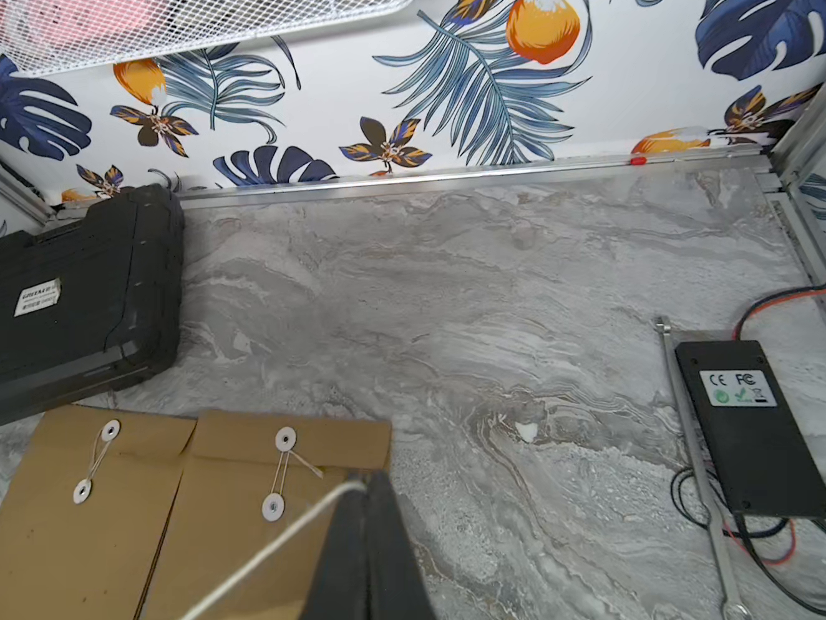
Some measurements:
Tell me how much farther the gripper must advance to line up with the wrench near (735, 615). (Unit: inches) 4.7 inches.
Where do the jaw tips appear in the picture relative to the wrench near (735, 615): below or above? In the picture, the jaw tips are above the wrench near (735, 615).
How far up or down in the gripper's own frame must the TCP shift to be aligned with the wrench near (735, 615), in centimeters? The TCP, moving up or down in the gripper's frame to center on the wrench near (735, 615), needs to go 29.8 centimeters down.
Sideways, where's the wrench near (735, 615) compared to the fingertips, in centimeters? Roughly 29.0 centimeters to the right.
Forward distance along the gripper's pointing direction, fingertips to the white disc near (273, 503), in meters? The white disc near (273, 503): 0.227 meters.
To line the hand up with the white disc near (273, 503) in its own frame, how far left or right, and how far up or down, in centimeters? The gripper should go 10.5 centimeters to the left and 33.0 centimeters down.
